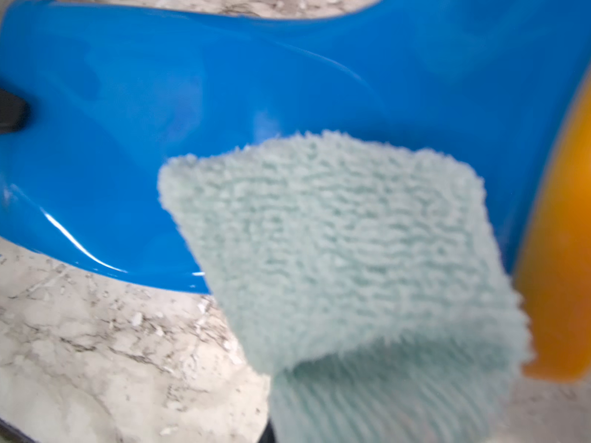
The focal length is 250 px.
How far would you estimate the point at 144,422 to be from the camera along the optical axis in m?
0.158

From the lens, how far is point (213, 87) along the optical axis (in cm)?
12.2

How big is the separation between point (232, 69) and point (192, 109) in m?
0.027

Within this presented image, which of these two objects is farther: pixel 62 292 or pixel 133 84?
pixel 62 292

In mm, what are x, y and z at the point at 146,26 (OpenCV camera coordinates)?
(-71, -87, 122)

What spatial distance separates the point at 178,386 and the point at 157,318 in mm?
40

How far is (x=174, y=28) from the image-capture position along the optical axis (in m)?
0.121

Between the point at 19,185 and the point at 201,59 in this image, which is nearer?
the point at 201,59

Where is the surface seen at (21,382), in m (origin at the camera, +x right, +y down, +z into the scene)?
(-0.185, 0.102, 0.180)

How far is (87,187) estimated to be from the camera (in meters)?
0.145

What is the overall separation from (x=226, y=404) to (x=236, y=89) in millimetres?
161

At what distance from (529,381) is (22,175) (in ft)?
0.911

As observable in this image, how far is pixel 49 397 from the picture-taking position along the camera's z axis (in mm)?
174

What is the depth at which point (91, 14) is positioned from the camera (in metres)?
0.123

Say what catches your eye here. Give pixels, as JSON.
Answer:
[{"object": "cloth", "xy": [337, 250]}]

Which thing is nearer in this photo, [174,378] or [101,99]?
[101,99]

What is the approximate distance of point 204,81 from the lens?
12.3 cm

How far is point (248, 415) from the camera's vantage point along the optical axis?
144 mm
